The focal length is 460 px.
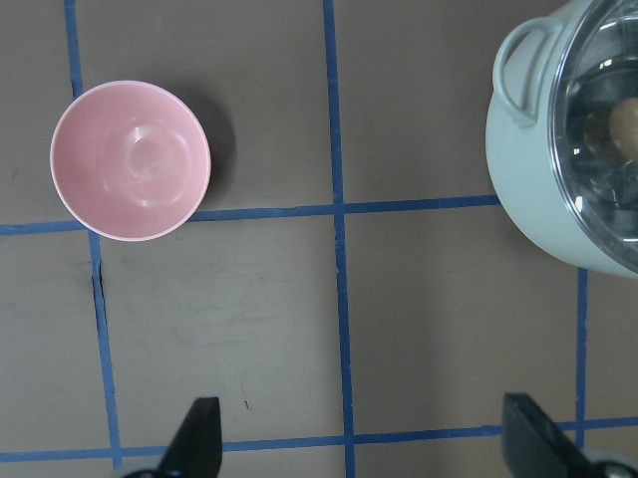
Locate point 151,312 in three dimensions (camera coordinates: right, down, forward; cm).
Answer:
(-17.1, 7.4, 45.9)

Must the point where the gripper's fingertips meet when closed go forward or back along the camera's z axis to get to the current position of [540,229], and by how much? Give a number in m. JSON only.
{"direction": "forward", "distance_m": 0.217}

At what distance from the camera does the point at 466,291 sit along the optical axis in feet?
1.504

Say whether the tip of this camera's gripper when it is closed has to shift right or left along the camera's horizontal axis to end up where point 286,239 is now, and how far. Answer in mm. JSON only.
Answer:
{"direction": "left", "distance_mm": 48}

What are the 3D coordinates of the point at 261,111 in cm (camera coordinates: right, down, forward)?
(-5.9, -12.1, 43.8)

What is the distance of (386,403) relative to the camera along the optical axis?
47.0 centimetres

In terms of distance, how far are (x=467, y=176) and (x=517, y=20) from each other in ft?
0.500

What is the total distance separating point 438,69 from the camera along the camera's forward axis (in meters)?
0.436

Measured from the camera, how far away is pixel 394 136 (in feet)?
1.450

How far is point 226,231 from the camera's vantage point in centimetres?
45.1

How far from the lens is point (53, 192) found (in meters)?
0.446

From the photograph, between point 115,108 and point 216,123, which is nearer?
point 115,108

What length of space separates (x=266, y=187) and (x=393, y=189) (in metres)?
0.123

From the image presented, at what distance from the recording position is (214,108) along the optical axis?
1.437 feet

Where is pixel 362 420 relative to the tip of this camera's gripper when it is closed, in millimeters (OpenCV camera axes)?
(28, 129, 312)

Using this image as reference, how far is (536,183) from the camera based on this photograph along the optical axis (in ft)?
1.125

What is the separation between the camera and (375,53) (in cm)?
43.4

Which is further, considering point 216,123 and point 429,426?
point 429,426

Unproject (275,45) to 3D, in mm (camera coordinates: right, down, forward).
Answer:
(-45, -181, 432)

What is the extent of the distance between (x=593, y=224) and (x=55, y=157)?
42.4cm

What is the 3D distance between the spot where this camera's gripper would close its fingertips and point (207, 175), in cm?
28.4

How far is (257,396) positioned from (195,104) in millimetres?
296

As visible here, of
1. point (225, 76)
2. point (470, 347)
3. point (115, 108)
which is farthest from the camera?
point (470, 347)

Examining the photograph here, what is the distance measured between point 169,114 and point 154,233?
0.351 ft

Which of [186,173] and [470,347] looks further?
[470,347]

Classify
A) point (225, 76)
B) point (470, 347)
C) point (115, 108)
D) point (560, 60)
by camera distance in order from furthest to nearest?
point (470, 347) > point (225, 76) > point (115, 108) > point (560, 60)

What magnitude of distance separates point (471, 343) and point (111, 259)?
36.7 centimetres
